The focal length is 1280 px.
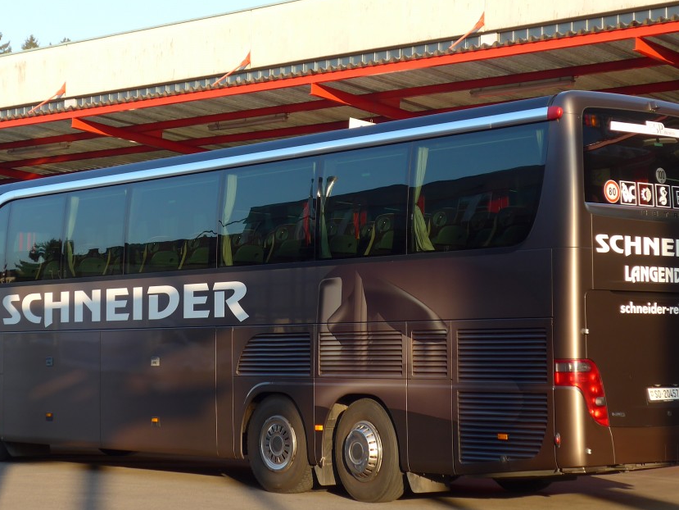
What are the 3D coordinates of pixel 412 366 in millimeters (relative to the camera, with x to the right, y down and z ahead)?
(655, 999, 11612)

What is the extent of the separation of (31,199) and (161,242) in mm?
2784

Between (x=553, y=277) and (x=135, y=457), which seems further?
(x=135, y=457)

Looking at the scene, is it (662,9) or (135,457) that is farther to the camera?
(135,457)

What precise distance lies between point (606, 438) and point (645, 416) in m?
0.50

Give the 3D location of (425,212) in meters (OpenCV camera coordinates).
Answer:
(0.77, -0.38, 11.52)

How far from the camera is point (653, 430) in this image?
10828 mm

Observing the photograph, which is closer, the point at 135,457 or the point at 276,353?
the point at 276,353

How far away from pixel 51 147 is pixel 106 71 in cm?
283

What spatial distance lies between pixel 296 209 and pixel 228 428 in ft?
8.20

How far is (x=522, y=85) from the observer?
50.6 ft

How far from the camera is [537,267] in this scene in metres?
10.6

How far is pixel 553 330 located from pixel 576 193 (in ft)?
3.69

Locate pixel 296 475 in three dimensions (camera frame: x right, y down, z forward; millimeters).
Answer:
(-430, 2169, 12700)

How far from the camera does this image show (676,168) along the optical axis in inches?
446

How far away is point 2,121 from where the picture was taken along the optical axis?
18.6m

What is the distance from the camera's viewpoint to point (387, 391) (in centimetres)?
1182

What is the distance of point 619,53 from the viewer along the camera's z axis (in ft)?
45.5

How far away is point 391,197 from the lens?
11807 mm

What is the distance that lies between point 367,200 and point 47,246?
5.26 metres

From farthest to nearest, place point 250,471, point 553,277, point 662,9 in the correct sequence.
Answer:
point 250,471 > point 662,9 > point 553,277

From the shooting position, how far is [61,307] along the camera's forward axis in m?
15.4

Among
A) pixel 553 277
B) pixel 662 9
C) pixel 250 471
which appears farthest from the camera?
pixel 250 471
